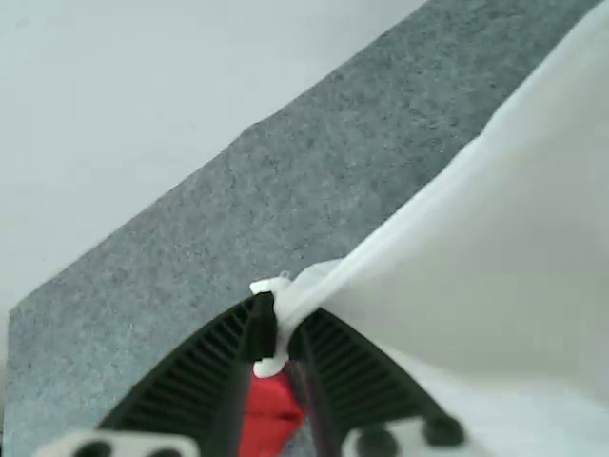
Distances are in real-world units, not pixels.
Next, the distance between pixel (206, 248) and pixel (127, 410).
~29.2 centimeters

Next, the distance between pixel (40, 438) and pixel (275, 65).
~41.3 centimeters

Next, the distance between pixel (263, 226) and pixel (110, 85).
~15.1 centimeters

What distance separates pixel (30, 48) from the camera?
Around 27.5 centimeters.

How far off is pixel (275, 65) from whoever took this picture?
I'd estimate 33.4 centimeters.

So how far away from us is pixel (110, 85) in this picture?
Close to 31.3 centimeters.

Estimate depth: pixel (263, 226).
Roughly 34.4 centimeters from the viewpoint.

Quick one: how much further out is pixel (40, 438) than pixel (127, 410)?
33.3 centimeters behind.

